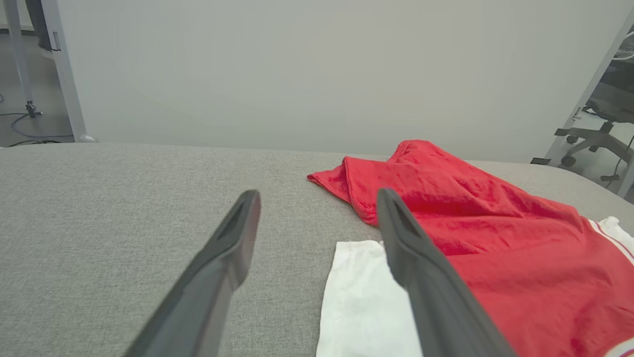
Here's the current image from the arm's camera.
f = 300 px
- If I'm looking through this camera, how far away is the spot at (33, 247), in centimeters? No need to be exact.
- 21 cm.
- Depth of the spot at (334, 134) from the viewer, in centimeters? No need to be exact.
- 66 cm.
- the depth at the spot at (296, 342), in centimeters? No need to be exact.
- 19 cm.
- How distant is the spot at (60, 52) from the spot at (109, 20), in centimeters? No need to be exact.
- 11 cm.
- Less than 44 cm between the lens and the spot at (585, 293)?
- Yes.
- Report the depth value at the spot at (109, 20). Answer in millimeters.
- 482 mm.
